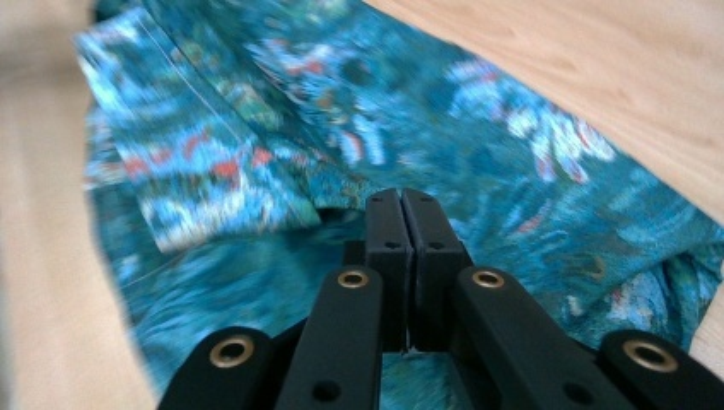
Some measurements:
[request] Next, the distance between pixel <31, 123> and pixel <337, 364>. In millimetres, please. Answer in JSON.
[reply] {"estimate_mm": 346}
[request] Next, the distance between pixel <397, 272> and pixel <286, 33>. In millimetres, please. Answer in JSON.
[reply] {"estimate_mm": 254}
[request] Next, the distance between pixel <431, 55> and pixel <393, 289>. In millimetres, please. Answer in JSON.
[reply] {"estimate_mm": 209}
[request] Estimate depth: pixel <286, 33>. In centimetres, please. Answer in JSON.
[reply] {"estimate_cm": 27.9}
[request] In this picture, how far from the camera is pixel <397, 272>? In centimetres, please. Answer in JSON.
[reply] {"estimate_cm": 8.0}
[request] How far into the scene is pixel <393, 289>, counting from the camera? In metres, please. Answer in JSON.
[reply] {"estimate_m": 0.080}
